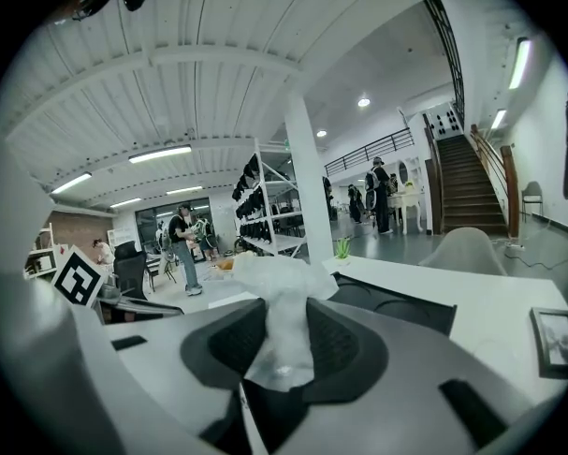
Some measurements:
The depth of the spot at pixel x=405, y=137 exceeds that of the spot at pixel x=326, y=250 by 2.43 metres.
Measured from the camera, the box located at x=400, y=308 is 0.16 metres away.
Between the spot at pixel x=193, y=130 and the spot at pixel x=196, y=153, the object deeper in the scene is the spot at pixel x=196, y=153.
